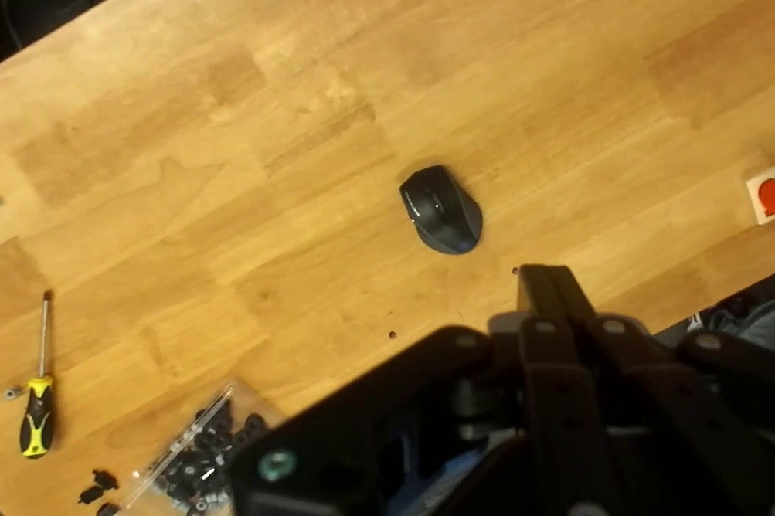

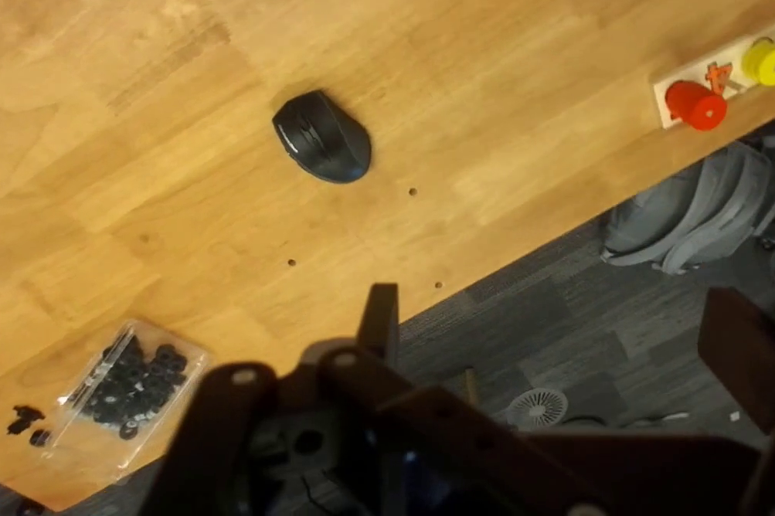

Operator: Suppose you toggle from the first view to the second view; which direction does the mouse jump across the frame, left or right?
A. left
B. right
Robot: A
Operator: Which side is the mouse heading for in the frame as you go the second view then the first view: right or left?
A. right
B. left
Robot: A
